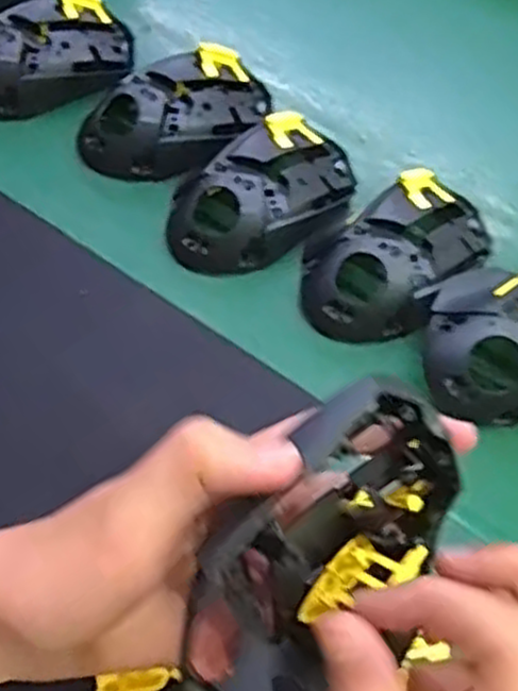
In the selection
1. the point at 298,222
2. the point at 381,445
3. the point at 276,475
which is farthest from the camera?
the point at 298,222

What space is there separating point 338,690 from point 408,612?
0.096ft

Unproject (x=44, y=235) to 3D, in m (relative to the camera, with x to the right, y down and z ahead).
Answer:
(-0.112, -0.057, 0.406)

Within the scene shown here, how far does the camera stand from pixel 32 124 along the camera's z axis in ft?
1.549

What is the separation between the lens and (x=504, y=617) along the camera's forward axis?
0.227 m

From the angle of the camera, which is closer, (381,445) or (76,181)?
(381,445)

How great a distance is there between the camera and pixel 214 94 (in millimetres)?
459

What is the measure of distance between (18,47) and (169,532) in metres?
0.342

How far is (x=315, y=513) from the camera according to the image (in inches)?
10.86

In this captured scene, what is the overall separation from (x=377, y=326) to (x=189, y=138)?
0.151 meters

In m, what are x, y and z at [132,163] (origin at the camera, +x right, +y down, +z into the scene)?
(-0.073, -0.106, 0.453)

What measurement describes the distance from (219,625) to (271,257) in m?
0.220

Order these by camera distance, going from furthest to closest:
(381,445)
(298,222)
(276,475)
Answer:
1. (298,222)
2. (381,445)
3. (276,475)

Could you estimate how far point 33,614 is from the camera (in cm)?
23.6

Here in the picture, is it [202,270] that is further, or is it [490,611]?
[202,270]

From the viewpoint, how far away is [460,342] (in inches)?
15.49

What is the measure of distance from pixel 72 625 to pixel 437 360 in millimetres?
225

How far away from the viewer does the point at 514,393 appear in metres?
0.390

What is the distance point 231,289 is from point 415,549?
0.207 m

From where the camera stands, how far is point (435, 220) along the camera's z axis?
1.447 ft

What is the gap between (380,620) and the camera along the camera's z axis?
24.0 centimetres

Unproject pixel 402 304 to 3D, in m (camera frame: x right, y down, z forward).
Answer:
(0.071, -0.021, 0.411)
